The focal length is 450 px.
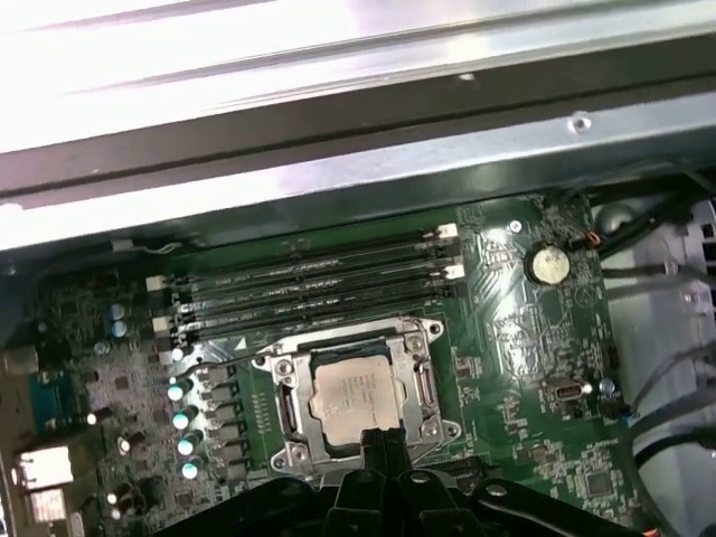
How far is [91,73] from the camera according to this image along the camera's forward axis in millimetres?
250

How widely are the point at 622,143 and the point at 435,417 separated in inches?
6.94

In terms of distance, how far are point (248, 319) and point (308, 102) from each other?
0.553ft

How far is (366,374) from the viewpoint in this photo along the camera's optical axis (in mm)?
231

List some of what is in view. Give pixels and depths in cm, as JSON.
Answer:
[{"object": "coin battery", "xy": [547, 265], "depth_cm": 23.6}]

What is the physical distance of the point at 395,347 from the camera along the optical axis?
0.232m

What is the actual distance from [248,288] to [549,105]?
0.597ft

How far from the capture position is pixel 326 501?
105 mm

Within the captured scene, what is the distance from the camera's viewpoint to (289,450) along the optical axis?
23.4cm

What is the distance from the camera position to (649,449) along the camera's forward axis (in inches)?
9.77

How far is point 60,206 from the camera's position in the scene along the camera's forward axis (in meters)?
0.087

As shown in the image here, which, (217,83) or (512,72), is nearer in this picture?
(512,72)

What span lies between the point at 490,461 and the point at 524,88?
8.32 inches

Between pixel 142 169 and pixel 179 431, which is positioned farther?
pixel 179 431

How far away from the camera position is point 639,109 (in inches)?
3.48

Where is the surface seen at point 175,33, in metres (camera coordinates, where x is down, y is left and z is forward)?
(-0.138, 0.104, 0.251)

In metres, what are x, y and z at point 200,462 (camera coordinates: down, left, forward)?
(0.101, 0.084, 0.236)

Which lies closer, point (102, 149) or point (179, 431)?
point (102, 149)
